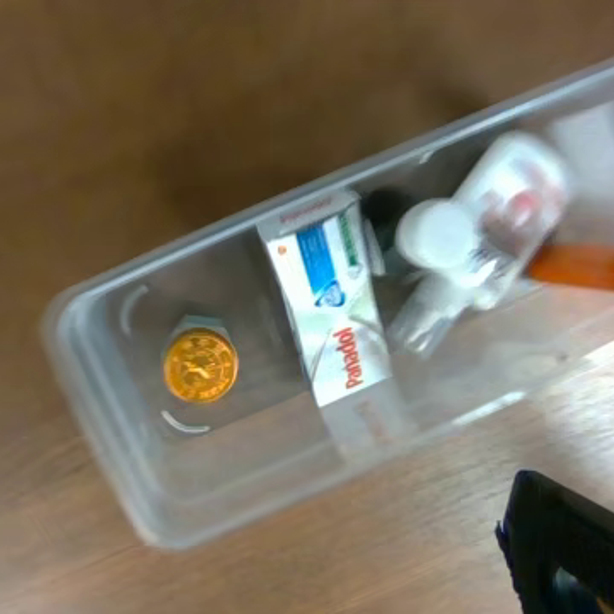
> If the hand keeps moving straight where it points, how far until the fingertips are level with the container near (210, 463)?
8.2 in in the pointing direction.
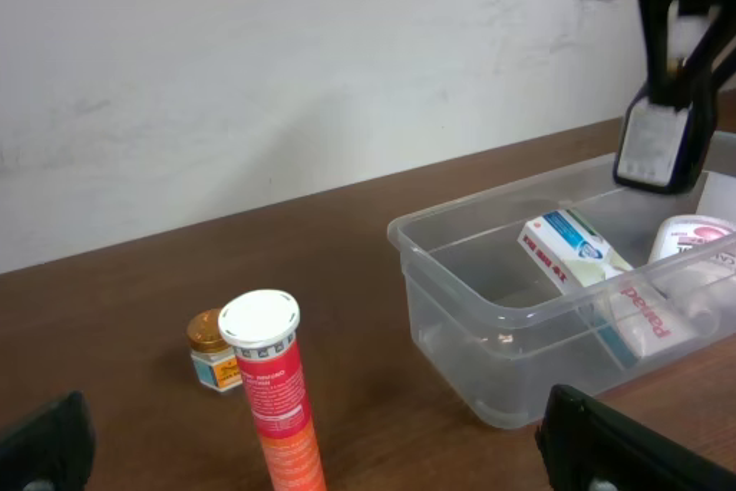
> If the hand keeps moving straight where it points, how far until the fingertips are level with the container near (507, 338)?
5.0 in in the pointing direction.
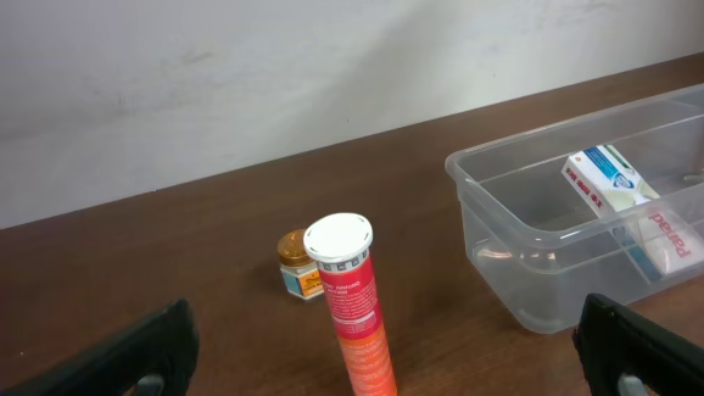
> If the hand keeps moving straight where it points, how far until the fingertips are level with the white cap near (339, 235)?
3.3 in in the pointing direction.
